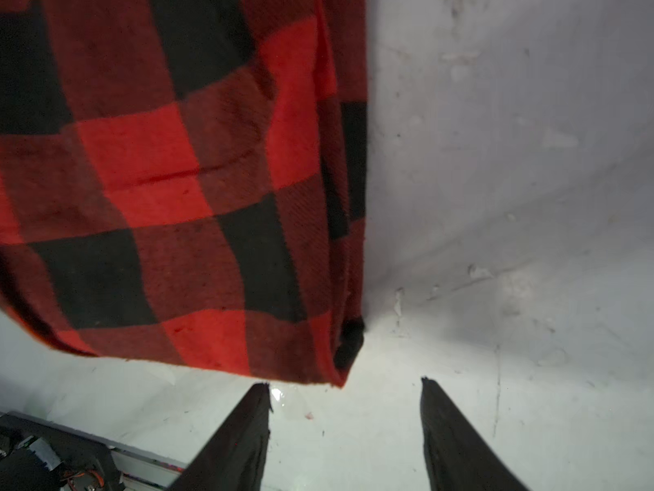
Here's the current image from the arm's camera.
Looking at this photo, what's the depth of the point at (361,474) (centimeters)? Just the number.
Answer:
15.5
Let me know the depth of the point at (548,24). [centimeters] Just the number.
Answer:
7.3
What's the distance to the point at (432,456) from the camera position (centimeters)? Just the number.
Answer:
8.2
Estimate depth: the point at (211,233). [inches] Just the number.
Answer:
4.0
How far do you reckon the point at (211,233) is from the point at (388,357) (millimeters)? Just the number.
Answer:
90
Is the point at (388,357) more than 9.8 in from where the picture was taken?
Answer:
No.
